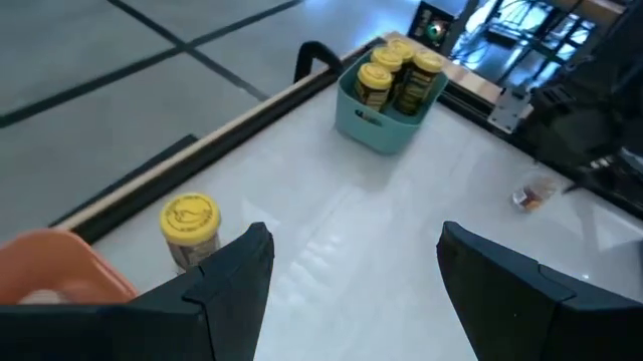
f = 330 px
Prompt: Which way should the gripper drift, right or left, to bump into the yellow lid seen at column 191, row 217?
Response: left

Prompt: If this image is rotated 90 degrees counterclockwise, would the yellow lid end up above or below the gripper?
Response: below

